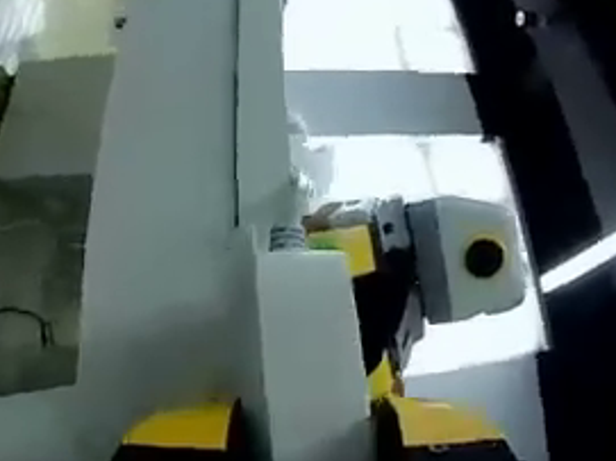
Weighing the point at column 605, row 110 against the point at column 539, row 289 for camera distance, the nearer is the point at column 605, row 110.
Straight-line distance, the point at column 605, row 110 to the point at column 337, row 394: 2.94 meters.
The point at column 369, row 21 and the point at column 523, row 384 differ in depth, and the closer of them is the point at column 523, row 384.
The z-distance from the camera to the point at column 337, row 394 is 0.10 meters.
